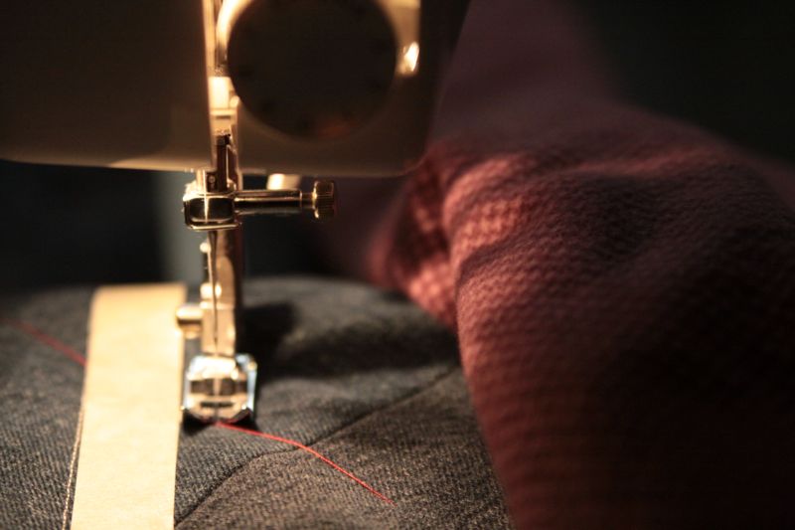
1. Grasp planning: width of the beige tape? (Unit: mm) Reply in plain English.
A gripper closing on the beige tape needs an opening of about 24 millimeters.
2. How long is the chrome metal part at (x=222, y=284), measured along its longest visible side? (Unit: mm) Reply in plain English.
The actual length of the chrome metal part at (x=222, y=284) is close to 69 millimeters.
